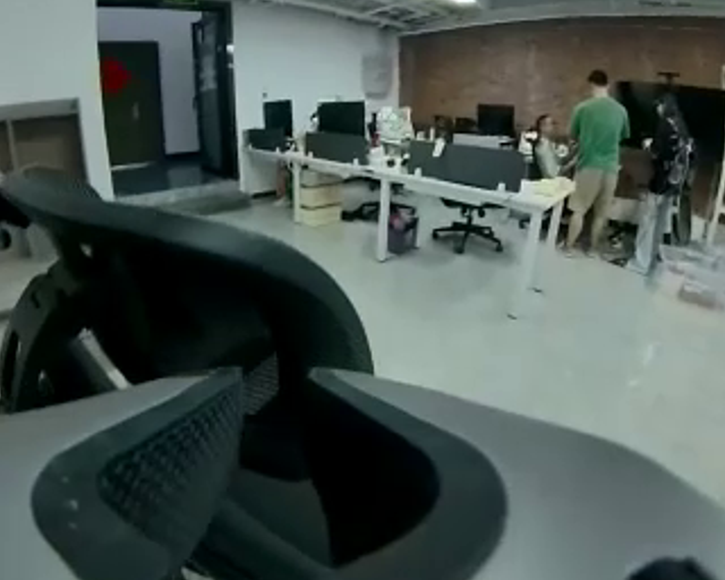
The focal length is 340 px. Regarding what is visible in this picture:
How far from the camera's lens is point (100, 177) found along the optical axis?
1.068 meters

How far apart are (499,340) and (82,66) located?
258.7 cm

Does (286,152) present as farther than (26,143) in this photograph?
Yes

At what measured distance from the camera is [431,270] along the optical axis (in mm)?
2934

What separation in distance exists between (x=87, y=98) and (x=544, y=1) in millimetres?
5246

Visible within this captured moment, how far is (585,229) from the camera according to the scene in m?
3.451

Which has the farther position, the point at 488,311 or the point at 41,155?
the point at 488,311

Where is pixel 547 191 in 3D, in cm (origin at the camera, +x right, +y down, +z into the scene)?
(119.0, -56.4, 209.0)

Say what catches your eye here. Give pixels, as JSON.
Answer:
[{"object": "chair", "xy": [198, 270]}]

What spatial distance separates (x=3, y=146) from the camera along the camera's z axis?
0.699 m

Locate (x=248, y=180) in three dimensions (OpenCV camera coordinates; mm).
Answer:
(-1566, -1515, 4408)

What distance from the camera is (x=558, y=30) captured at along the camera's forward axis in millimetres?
3548

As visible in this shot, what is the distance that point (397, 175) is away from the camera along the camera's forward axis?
251.6 cm

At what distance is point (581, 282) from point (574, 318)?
24.35 inches

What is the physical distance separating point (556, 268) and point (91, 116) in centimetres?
354.9

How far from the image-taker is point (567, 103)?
3929 millimetres

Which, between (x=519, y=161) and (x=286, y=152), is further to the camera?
(x=286, y=152)

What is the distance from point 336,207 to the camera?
3.876 m
